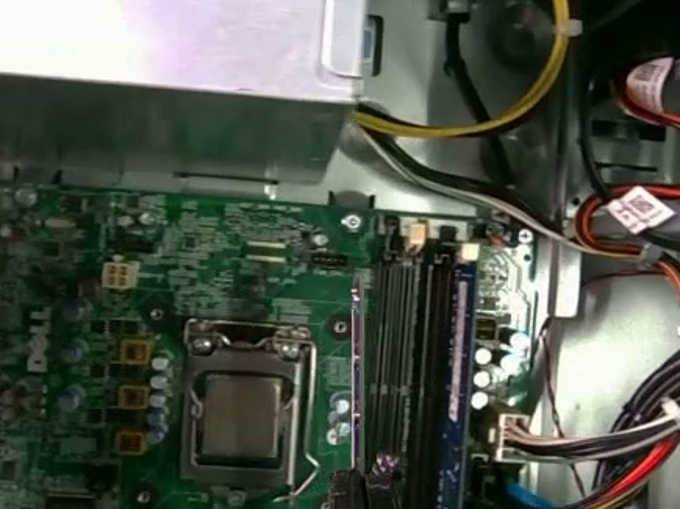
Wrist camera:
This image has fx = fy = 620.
Judging by depth only, is point (308, 52) nearer to the viewer than the silver processor socket at (241, 417)? Answer in JSON.

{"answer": true}

distance from the silver processor socket at (241, 417) to the green motherboard at (110, 341), in mm? Answer in JSON.

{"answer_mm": 61}

Tell me if the blue-edged strip at (463, 356) is nearer to the camera than 500 mm. Answer in JSON.

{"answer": true}

closer to camera: the green motherboard at (110, 341) or point (346, 505)? Answer in JSON.

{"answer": "point (346, 505)"}

Tell me how far it is between point (50, 239) and point (308, 52). I need it in mm. Answer in JSON.

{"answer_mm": 177}

How far do you reckon the blue-edged strip at (463, 356) is from point (30, 411), in mm? Answer in JSON.

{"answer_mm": 173}

